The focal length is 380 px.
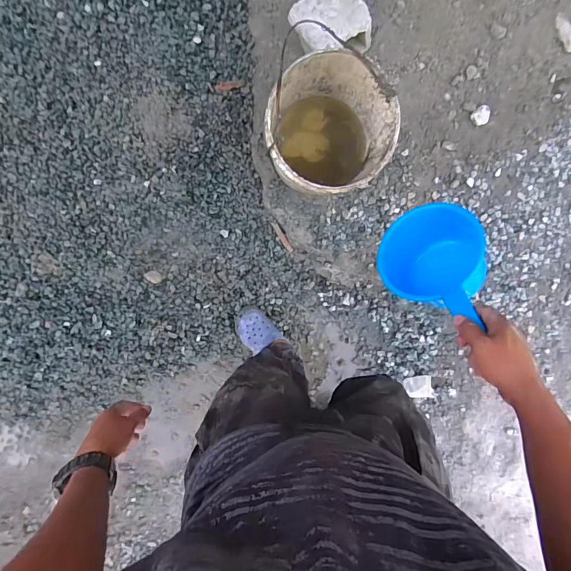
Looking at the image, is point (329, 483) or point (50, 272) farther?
point (50, 272)

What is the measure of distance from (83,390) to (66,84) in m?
0.948

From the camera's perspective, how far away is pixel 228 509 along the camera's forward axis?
0.304 meters

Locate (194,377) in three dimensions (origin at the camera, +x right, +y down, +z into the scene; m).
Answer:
(-0.319, 0.326, 1.338)

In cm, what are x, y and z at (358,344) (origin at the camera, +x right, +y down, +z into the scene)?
(26.5, 21.3, 137.7)

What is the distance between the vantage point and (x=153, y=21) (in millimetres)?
1117

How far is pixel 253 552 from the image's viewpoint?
0.822ft

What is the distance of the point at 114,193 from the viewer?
1158 mm

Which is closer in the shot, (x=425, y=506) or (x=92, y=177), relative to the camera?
(x=425, y=506)

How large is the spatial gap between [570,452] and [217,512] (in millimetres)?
373

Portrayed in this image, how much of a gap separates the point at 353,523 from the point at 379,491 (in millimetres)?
54

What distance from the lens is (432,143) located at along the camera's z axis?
1202 mm

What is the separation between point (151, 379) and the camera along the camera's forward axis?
51.39 inches

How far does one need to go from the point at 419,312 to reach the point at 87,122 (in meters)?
1.225

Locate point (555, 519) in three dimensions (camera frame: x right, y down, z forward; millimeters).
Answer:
(272, 236, 383)

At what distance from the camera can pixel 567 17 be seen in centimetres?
108.4

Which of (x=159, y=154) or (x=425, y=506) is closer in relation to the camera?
(x=425, y=506)

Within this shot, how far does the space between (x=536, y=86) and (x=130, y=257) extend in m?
1.337

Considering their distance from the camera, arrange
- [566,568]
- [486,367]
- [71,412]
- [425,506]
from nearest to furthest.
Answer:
[425,506], [566,568], [486,367], [71,412]

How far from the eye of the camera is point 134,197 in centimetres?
115.0

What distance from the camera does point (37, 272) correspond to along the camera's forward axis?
1128 millimetres

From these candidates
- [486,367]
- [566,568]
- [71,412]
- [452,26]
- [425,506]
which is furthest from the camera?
[71,412]

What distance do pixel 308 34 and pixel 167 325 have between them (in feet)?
3.118
